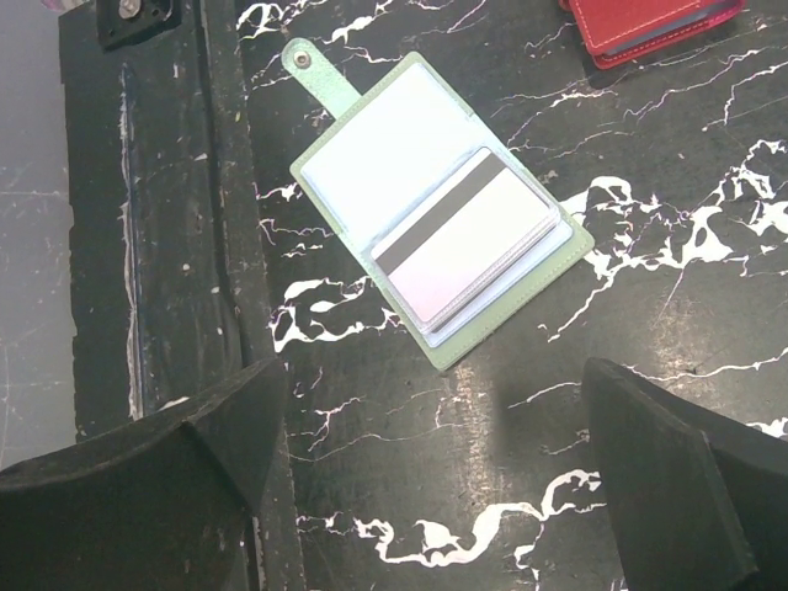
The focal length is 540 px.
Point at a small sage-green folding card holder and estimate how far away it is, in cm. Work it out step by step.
Position in the image: (463, 239)
Opposite edges: (336, 233), (476, 116)
Span in the image = sqrt((476 - 336)^2 + (233 - 116)^2) = 182 px
Actual span ≈ 10.2 cm
Distance from the camera = focal length * actual span / span in the image = 540 * 10.2 / 182 = 30.3 cm
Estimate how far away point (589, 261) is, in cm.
27.1
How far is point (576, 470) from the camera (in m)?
0.255
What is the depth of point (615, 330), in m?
0.261
